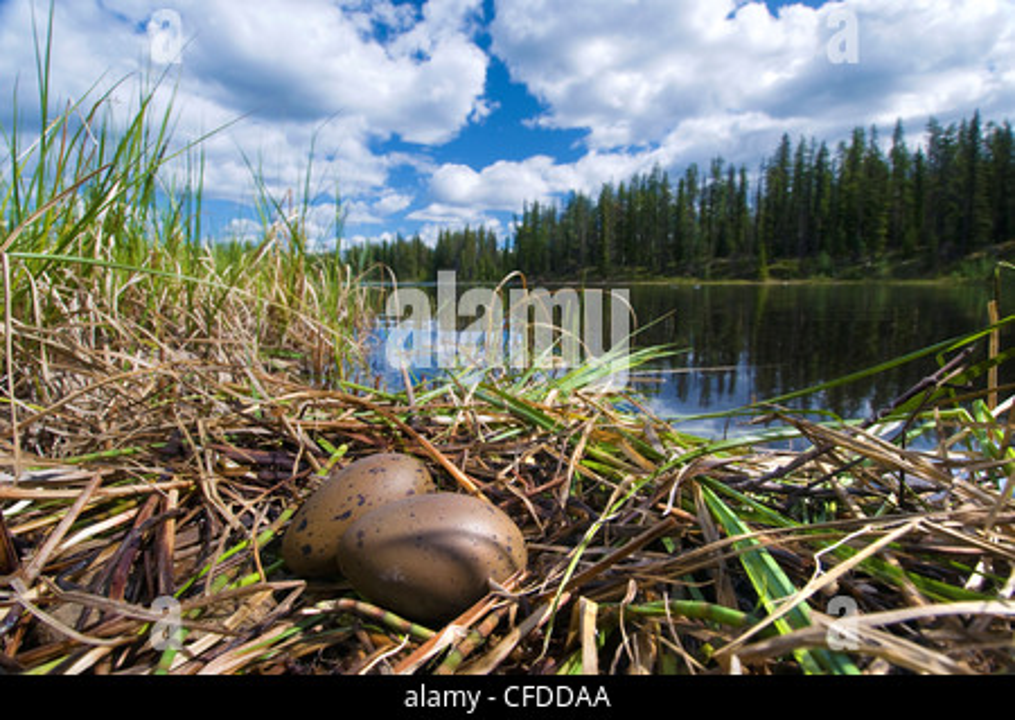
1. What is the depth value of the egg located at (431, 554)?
10.4in
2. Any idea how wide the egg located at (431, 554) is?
2.2in
